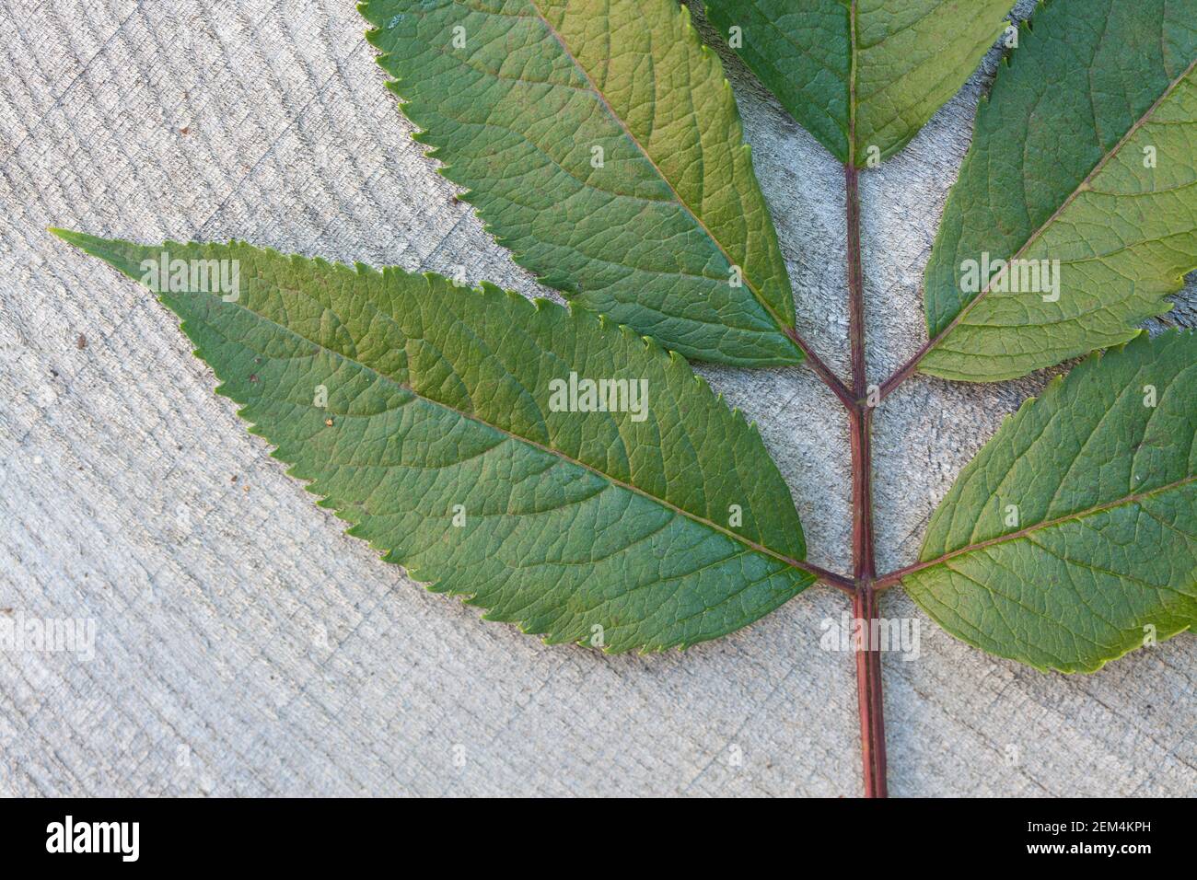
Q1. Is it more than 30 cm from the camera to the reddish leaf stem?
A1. Nope.

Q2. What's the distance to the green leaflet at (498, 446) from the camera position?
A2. Close to 16.6 cm.

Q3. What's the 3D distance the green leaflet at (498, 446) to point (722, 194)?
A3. ~3.9 cm

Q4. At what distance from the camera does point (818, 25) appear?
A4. Its depth is about 17.2 cm.

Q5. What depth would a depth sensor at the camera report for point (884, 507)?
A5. Roughly 18.1 cm.

